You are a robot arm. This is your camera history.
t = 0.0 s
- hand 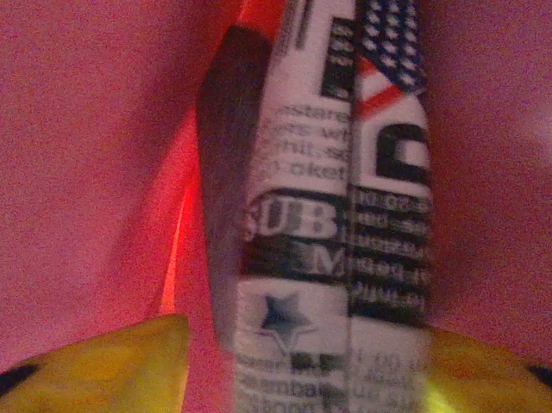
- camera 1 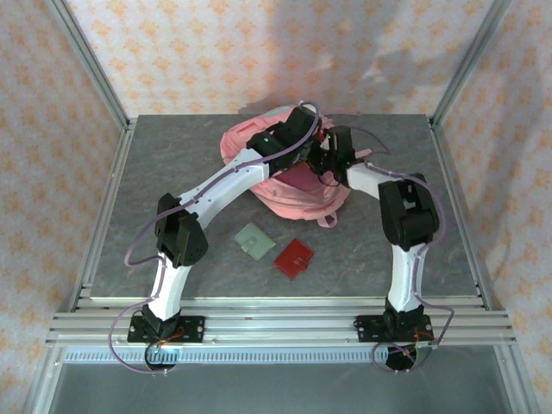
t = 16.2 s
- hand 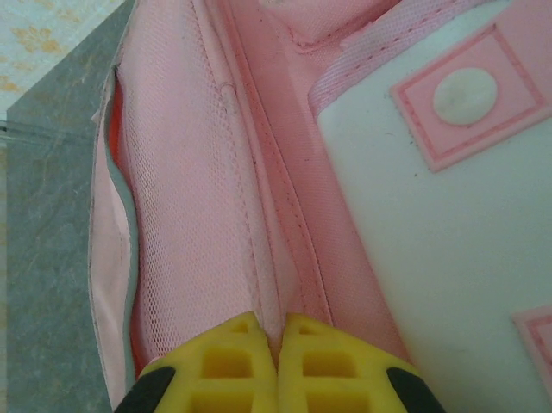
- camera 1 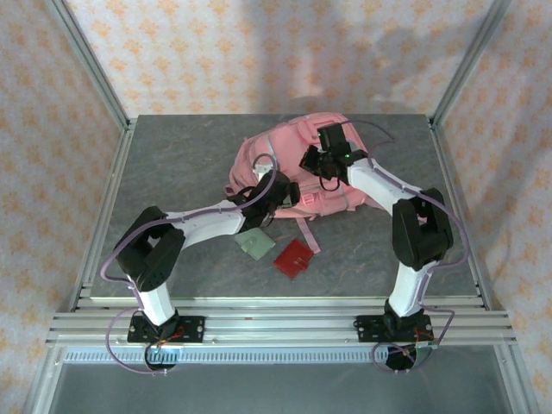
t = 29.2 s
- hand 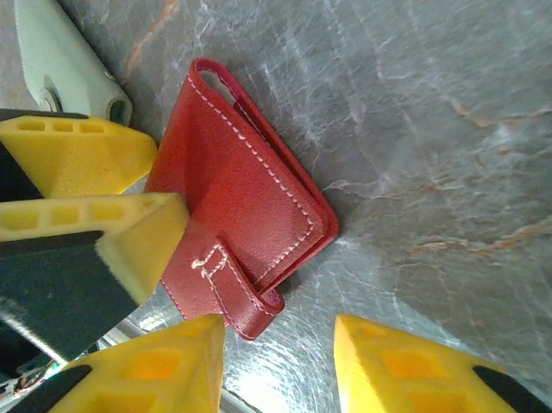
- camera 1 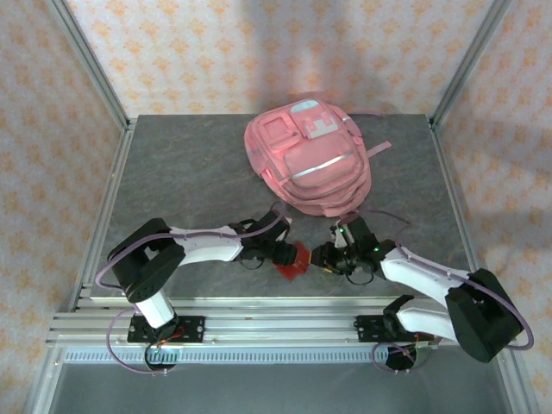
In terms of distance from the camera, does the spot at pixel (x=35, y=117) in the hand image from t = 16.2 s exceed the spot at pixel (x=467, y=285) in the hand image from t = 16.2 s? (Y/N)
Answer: Y
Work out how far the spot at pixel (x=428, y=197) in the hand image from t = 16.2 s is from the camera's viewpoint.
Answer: 3.6 inches or so.
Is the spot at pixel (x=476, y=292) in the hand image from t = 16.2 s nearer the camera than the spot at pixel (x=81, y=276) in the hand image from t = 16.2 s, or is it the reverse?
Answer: The spot at pixel (x=476, y=292) in the hand image from t = 16.2 s, by the look of it.
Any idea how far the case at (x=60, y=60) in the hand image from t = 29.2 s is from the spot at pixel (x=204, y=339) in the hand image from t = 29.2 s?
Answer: The distance is about 7.1 inches.
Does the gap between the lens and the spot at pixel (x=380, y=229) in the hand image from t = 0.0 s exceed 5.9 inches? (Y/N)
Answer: N
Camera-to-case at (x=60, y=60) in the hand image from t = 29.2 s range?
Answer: It's roughly 7.0 inches from the lens.
